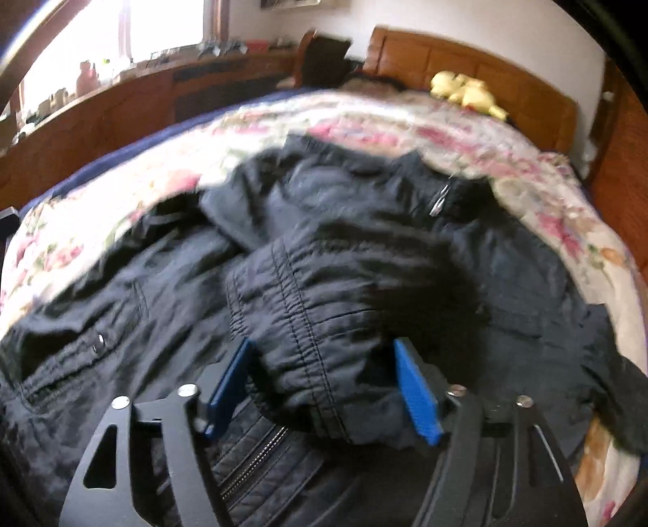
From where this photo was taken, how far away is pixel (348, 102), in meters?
0.811 m

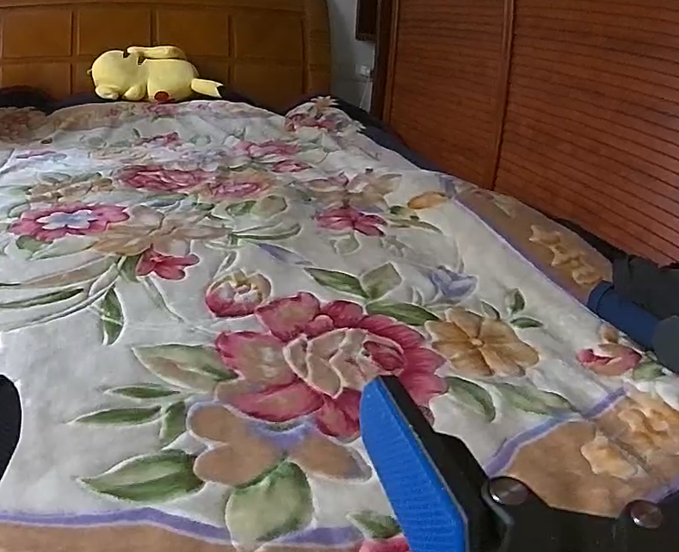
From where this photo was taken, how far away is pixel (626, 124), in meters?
0.935 m

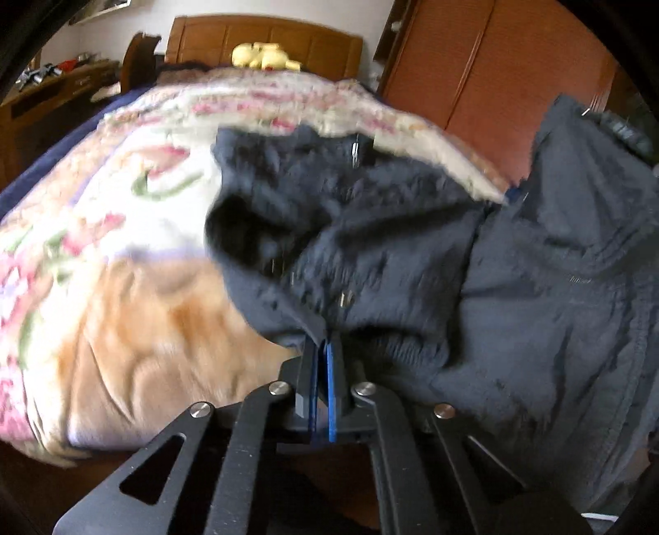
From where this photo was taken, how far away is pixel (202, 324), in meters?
0.145 m

